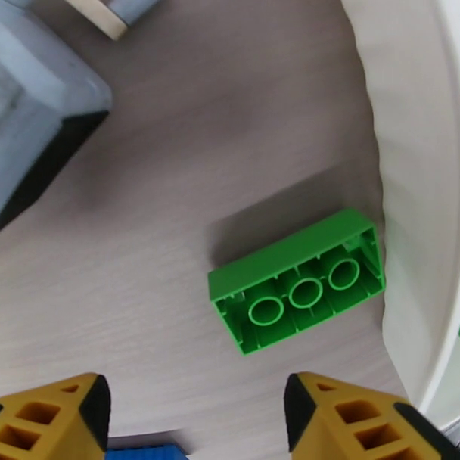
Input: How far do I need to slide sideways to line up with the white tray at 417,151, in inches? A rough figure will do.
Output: 2 inches right
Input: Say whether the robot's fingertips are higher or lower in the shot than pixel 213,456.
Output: higher
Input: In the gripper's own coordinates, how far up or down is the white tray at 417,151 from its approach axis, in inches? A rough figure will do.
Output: 3 inches up
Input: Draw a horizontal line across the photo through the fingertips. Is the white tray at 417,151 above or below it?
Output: above
